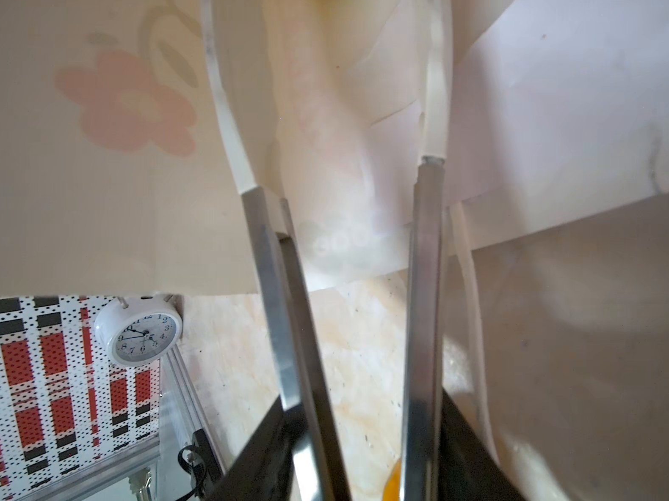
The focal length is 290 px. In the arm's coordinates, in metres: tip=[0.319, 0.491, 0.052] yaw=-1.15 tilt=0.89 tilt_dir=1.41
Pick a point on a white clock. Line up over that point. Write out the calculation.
White clock: at (136, 325)
Spot straight below the gripper: (416, 368)
Offset right in the image ≈ -0.374 m
Offset up in the image ≈ -0.053 m (measured in the arm's xy plane; from this camera angle, the point appears above the landing spot)
Image right, in the arm's axes = (cos(yaw), sin(yaw)) = (cos(-1.15), sin(-1.15)) = (0.408, -0.913)
Image up, in the arm's axes = (-sin(yaw), cos(yaw)) = (0.913, 0.408)
Move = offset right · image right + offset up · image up = -0.374 · (0.408, -0.913) + (-0.053) · (0.913, 0.408) = (-0.201, 0.320) m
Goal = tip + move = (0.319, 0.491) + (-0.201, 0.320) = (0.118, 0.811) m
Distance to move = √((-0.201)² + 0.320²) = 0.378 m
Lined up before the move (within 0.02 m)? 0.378 ≥ 0.02, so no
